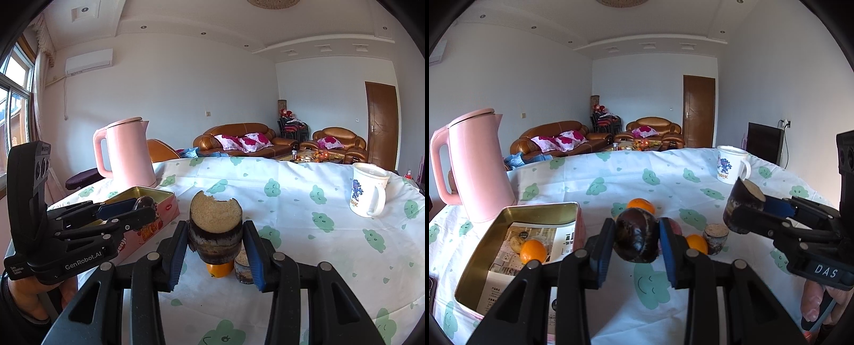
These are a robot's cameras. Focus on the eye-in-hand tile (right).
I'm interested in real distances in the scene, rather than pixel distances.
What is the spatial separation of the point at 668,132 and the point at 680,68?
191.9cm

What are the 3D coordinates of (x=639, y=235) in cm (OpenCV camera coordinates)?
(0.2, 3.6, 10.7)

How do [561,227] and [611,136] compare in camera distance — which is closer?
[561,227]

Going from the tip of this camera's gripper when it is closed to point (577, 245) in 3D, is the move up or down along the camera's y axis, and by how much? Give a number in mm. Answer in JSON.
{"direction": "down", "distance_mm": 40}

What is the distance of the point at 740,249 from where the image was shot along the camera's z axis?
195 millimetres

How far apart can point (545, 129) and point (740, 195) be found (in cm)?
307.8

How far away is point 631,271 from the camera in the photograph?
0.584 ft

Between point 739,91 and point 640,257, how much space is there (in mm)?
3533

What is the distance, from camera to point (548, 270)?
0.064m

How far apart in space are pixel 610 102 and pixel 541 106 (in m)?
2.152

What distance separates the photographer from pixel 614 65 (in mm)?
3741

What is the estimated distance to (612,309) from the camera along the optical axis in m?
0.129

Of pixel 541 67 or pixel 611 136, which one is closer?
pixel 541 67

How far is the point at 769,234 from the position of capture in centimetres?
8.4

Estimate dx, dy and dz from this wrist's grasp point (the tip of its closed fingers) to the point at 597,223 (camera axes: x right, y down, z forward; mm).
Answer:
(-67, 36, 136)

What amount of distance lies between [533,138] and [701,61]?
4.362 m

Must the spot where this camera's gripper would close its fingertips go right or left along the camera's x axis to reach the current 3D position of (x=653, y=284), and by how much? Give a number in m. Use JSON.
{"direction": "right", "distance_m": 0.019}

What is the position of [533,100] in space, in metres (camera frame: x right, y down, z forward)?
(-1.916, -1.511, 2.266)

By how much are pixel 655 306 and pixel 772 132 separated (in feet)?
5.706

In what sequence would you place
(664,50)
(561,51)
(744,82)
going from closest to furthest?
(744,82)
(561,51)
(664,50)

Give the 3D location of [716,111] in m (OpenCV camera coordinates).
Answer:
(2.129, -1.888, 3.687)

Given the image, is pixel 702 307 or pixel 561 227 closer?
pixel 702 307

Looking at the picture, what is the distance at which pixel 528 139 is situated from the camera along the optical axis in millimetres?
2071

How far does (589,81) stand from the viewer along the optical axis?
3938mm

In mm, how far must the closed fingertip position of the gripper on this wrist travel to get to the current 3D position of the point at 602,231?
39

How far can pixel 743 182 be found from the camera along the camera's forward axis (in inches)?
4.59

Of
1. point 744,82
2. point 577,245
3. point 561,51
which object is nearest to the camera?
point 577,245
